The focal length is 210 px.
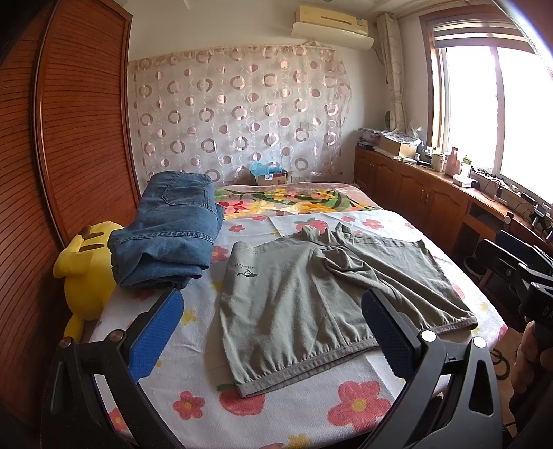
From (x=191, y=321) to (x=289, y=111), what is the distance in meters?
2.039

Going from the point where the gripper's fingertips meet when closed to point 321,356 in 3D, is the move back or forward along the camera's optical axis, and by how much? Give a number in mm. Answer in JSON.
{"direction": "forward", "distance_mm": 76}

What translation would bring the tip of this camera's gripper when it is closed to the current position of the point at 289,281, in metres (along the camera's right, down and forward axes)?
(0.028, 0.038, 0.190)

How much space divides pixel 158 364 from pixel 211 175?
78.69 inches

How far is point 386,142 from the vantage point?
1631 mm

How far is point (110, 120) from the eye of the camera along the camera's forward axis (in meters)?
0.749

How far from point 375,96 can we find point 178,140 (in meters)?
2.117

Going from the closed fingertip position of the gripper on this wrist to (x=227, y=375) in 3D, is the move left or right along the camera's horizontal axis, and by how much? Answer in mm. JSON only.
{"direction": "left", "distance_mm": 47}

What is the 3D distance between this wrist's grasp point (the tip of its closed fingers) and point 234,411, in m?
0.147

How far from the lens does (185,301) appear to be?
286 mm

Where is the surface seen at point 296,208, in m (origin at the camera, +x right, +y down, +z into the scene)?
(0.142, -0.144, 1.198)

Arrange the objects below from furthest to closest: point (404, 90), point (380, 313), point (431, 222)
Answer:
point (404, 90) > point (431, 222) > point (380, 313)

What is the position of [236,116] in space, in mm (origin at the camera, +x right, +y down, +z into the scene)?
(-323, -1090, 1773)

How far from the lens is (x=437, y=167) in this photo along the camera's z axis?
4.285 feet

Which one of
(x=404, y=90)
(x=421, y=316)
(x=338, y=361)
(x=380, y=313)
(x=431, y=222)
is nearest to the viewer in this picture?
(x=380, y=313)

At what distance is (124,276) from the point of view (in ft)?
0.792

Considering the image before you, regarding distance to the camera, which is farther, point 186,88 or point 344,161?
point 344,161

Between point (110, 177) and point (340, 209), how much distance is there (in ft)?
4.154

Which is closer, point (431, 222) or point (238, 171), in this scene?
point (431, 222)

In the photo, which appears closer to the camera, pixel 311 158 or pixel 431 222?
pixel 431 222

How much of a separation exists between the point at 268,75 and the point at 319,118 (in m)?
0.663

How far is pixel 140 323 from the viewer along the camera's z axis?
72mm

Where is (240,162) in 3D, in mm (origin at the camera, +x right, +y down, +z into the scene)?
(-299, -694, 1990)

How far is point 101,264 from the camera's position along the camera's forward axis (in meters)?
0.433

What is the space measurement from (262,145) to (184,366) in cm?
202.3

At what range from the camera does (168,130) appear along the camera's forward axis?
67.60 inches

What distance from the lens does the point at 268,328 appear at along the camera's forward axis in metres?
0.242
